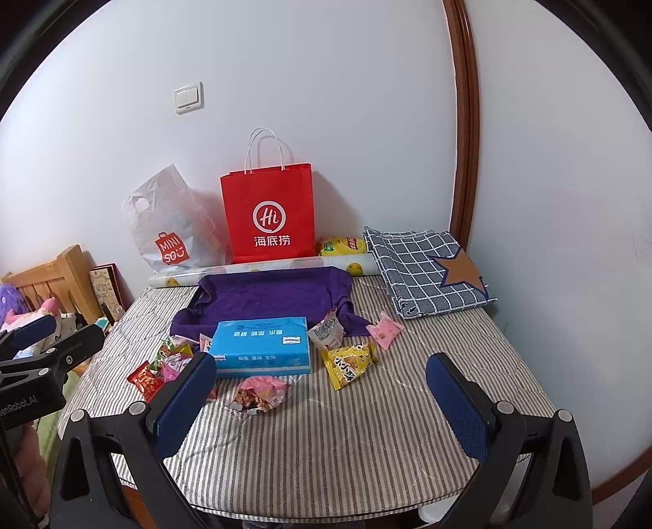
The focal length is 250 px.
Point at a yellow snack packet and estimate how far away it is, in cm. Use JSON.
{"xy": [345, 364], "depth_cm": 35.8}
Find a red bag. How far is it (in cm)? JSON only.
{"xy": [268, 202], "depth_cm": 58.4}
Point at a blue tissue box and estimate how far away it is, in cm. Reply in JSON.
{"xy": [245, 348], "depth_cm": 35.2}
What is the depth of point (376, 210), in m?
0.721
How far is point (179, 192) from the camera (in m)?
0.525
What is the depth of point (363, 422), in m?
0.299
